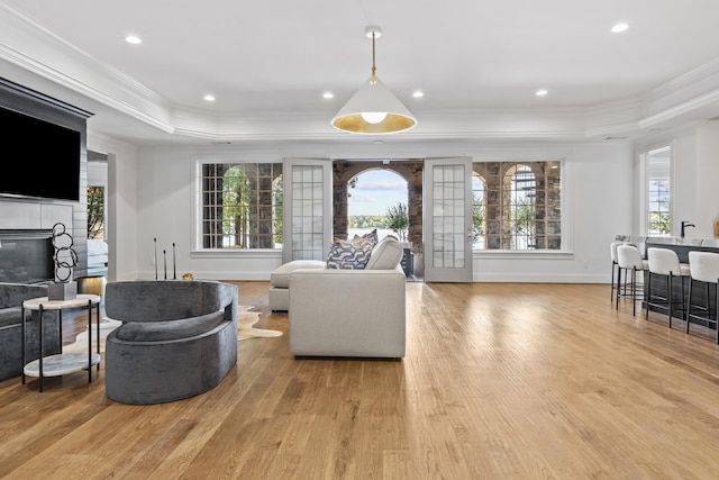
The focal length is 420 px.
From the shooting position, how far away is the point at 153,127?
20.6ft

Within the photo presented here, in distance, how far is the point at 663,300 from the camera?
4.71 metres

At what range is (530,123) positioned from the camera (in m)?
6.89

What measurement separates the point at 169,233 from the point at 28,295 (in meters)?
5.11

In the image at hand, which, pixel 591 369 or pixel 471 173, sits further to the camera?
pixel 471 173

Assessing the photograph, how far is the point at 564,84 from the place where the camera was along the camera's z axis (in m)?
5.68

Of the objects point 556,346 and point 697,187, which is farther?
point 697,187

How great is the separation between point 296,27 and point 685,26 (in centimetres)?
370

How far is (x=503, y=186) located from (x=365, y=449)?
7.57 m

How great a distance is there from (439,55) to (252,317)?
11.7 feet

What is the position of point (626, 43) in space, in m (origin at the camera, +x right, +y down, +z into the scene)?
(2.77, -2.04, 4.38)

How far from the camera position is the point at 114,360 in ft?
7.62

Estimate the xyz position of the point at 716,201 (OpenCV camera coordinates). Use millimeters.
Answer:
(4949, -530, 5859)

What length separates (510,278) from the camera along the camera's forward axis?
7605 millimetres

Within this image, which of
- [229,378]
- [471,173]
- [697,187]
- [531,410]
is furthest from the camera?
[471,173]

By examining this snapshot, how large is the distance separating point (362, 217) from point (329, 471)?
10.7m

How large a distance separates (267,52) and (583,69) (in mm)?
3751

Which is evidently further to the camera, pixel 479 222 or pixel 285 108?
pixel 479 222

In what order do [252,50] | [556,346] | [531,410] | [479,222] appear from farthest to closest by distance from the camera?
[479,222]
[252,50]
[556,346]
[531,410]

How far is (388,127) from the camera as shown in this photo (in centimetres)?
398

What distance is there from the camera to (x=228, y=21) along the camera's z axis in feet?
13.0

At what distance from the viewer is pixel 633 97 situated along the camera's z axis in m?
6.26

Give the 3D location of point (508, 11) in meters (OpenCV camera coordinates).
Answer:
(1.31, -2.01, 3.73)
